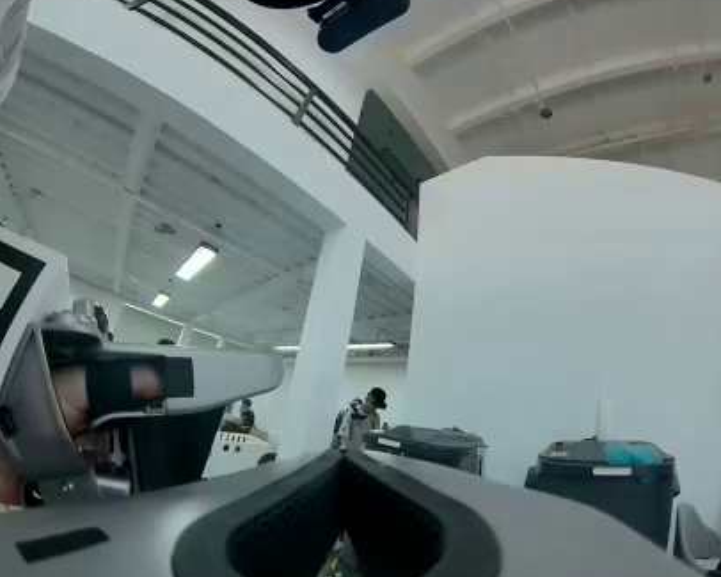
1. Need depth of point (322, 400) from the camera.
144 cm
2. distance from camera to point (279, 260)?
301 cm
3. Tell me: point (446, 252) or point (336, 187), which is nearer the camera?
point (336, 187)
